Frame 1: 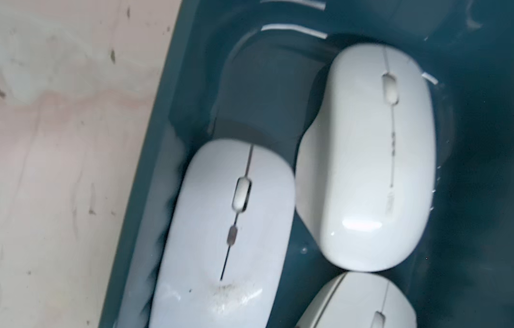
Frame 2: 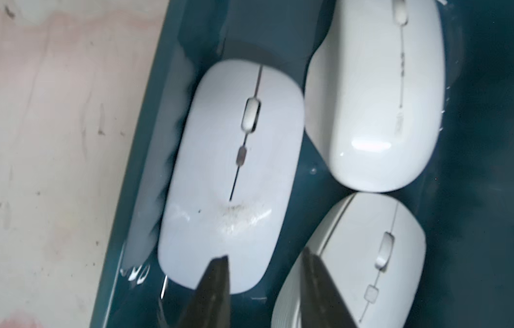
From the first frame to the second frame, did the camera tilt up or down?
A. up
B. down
B. down
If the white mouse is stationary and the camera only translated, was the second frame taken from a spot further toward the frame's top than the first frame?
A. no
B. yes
A. no
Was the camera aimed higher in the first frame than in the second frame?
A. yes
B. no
A. yes
